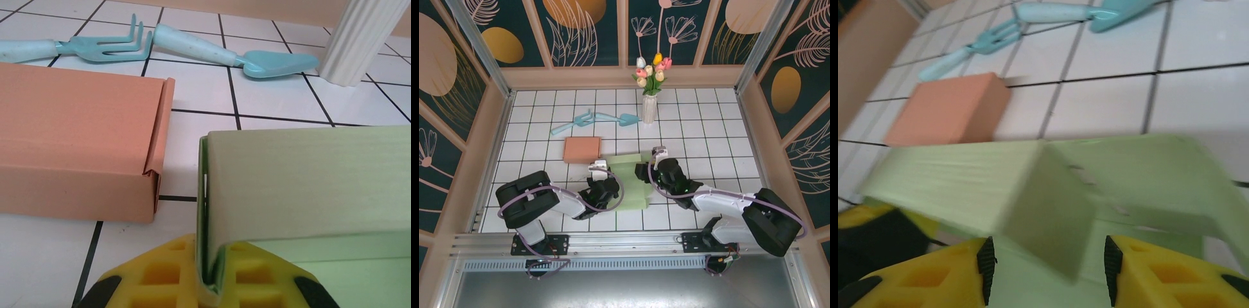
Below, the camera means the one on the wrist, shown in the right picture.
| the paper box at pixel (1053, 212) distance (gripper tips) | 16 millimetres |
